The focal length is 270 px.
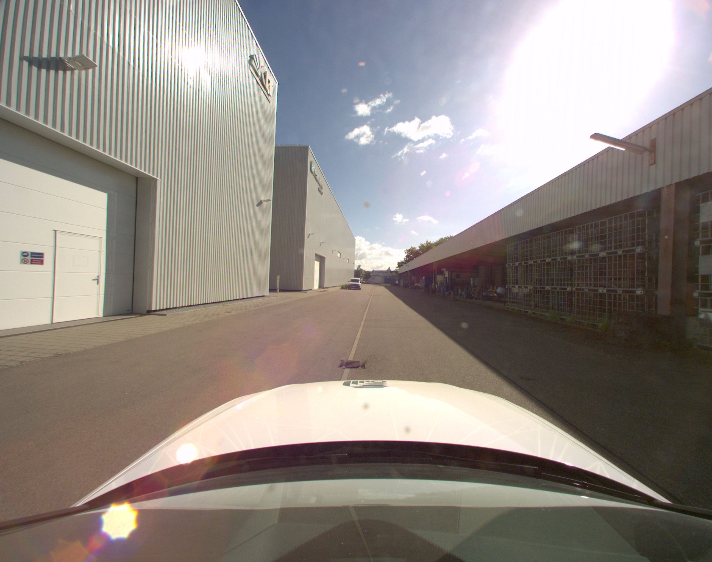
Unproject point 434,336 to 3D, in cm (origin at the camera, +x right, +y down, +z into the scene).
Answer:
(199, 153, 723)

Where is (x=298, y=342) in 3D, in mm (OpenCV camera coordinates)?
(-1517, 1499, 6431)

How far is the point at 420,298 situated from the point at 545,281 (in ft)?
39.7

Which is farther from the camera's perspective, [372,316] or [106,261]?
[372,316]

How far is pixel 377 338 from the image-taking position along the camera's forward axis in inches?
284

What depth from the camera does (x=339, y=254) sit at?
52779 mm

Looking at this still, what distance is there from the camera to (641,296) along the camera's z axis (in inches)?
338

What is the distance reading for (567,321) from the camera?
9.76 m

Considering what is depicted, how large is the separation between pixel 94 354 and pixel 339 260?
47.3m

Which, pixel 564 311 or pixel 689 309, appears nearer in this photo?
pixel 689 309

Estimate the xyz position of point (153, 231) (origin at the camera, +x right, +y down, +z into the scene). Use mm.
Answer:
(-6773, -1543, 8676)

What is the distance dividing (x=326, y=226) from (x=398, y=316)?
27733mm

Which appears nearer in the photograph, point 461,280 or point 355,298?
point 355,298

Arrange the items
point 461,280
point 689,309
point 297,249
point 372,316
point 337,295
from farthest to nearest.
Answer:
point 461,280, point 297,249, point 337,295, point 372,316, point 689,309

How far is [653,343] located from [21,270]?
14383 mm

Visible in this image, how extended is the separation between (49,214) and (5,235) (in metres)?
0.97

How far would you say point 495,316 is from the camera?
11450 mm

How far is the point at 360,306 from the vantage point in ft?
51.9

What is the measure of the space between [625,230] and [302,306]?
12.9 meters

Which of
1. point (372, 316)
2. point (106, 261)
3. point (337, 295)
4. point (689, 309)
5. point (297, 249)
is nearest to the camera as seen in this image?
point (689, 309)

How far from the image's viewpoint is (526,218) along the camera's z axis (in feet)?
41.8

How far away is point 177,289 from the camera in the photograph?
969cm

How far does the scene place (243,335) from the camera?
6730 mm
